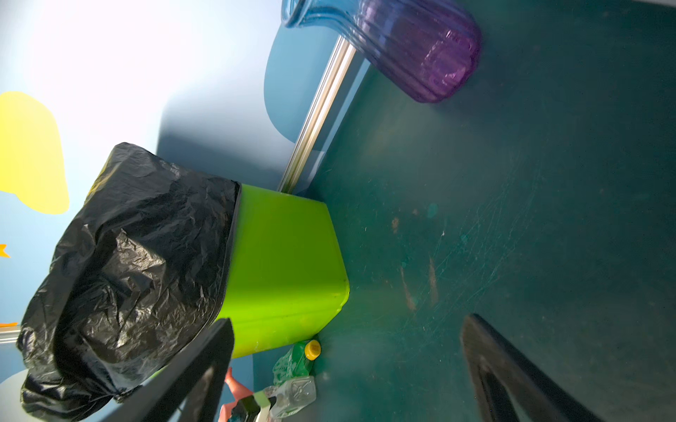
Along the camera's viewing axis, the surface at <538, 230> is 8.4 inches out.
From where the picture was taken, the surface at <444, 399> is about 10.3 inches away.
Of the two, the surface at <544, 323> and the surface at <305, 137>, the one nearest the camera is the surface at <544, 323>.
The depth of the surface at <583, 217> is 7.5 inches.
